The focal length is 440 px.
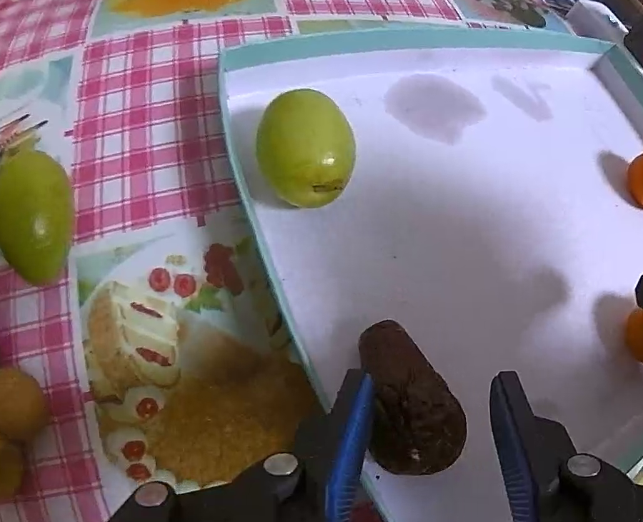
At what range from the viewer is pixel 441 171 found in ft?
0.667

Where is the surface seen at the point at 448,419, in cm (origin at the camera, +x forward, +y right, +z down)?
(12.7, 3.8, 5.0)

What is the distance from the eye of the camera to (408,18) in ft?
0.822

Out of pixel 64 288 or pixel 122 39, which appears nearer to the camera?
pixel 64 288

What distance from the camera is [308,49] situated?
0.196m

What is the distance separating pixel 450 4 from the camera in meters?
0.268

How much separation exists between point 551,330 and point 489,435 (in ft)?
0.193

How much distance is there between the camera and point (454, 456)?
4.89 inches

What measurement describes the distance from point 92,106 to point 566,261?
9.99 inches

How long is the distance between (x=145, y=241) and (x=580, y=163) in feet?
0.782

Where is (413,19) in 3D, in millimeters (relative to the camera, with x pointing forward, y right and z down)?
(252, 52, -158)

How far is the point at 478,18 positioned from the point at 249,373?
0.278 meters

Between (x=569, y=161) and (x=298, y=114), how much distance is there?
0.547 feet

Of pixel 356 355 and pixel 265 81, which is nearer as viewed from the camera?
pixel 356 355

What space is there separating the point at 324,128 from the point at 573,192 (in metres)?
0.150

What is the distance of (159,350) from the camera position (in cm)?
15.5

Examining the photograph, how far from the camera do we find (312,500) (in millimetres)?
70

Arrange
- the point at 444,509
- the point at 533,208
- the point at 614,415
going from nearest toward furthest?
1. the point at 444,509
2. the point at 614,415
3. the point at 533,208

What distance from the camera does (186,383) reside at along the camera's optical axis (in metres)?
0.151

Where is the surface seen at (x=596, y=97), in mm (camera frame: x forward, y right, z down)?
(260, 196, -124)

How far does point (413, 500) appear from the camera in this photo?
14.1 centimetres

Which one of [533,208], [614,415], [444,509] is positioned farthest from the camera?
[533,208]

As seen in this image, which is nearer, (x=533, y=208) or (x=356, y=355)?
(x=356, y=355)
